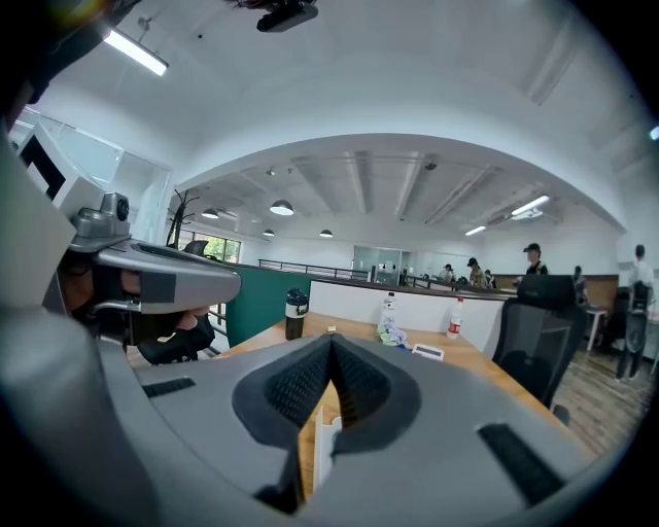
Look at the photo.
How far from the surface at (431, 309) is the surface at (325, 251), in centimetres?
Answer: 524.2
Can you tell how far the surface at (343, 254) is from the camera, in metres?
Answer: 5.640
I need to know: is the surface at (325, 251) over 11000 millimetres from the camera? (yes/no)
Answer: no
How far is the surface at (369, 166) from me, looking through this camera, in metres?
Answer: 3.111
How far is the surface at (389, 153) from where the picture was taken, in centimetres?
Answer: 253.7
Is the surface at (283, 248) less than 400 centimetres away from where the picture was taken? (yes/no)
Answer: no
